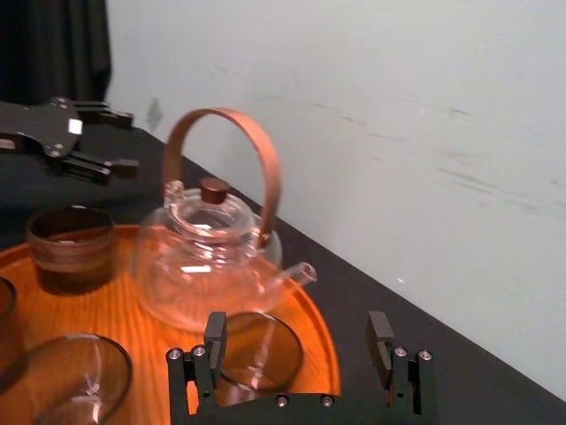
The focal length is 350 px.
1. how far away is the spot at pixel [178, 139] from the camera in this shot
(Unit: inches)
Its depth is about 12.5 in.
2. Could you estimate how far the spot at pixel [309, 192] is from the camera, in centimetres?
Depth: 51.2 cm.
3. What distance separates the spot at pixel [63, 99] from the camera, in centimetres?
About 34.6 cm from the camera.
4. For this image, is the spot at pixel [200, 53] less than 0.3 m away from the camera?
No.
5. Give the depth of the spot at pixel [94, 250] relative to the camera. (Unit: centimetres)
Maybe 30.6 cm.
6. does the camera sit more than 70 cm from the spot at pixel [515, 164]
No.
